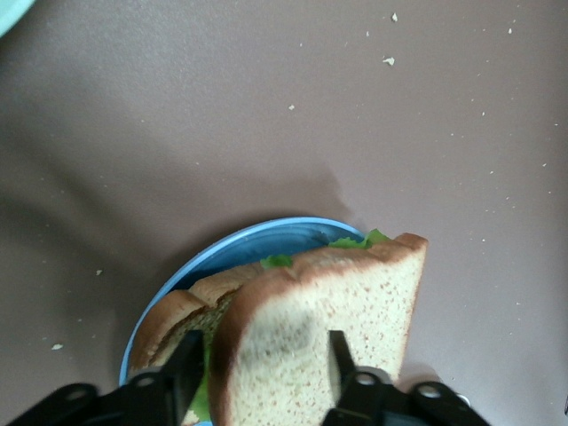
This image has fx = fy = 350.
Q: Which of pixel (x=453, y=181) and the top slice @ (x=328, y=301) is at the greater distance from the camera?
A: pixel (x=453, y=181)
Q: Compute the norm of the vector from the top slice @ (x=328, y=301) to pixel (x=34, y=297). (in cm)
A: 15.4 cm
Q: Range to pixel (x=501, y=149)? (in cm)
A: 32.1 cm
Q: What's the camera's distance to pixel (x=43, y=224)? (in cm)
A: 16.9 cm
